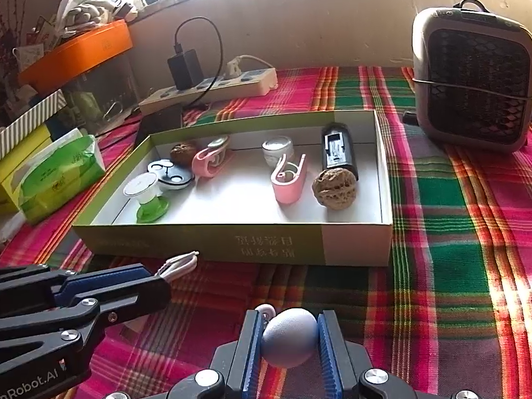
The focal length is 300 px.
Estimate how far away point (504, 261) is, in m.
0.156
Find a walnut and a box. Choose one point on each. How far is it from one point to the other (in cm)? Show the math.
Walnut: at (334, 188), depth: about 19.5 cm
Box: at (233, 230), depth: about 16.9 cm
Gap in the image plane: about 6.8 cm
Depth gap = 19.5 - 16.9 = 2.6 cm
Distance = sqrt(gap in the image plane^2 + depth gap^2) = sqrt(6.8^2 + 2.6^2) = 7.3 cm
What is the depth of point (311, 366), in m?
0.141
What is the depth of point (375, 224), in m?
0.149
